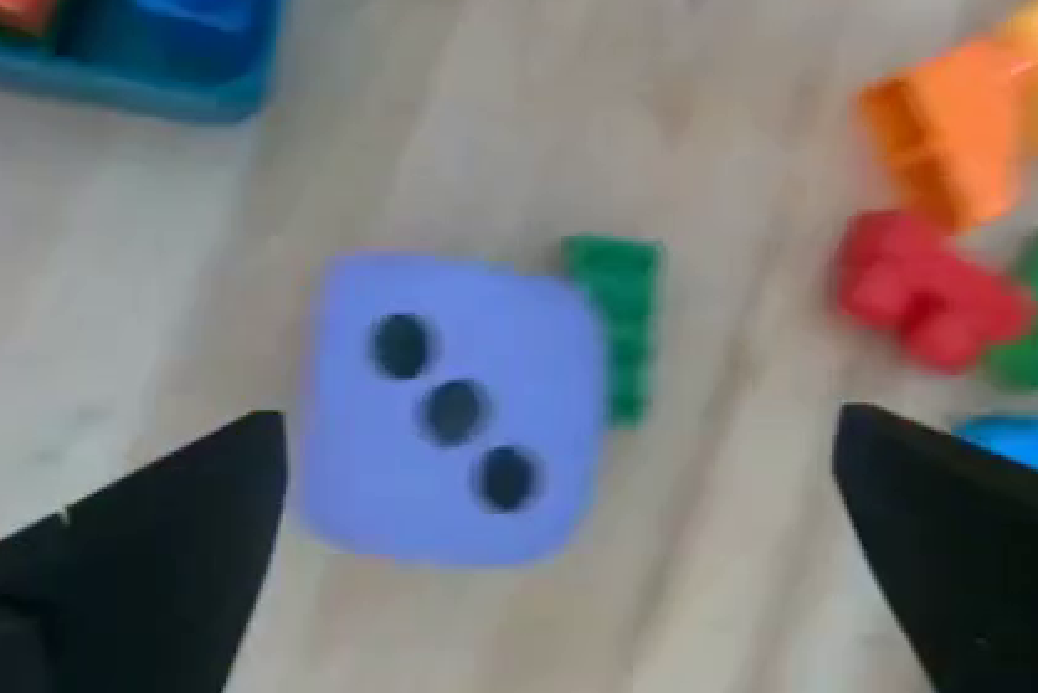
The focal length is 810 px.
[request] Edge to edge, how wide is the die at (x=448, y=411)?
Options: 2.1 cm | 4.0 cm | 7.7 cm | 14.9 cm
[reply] 7.7 cm
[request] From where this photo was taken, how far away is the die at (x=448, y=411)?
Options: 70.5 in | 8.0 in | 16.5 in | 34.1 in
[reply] 8.0 in
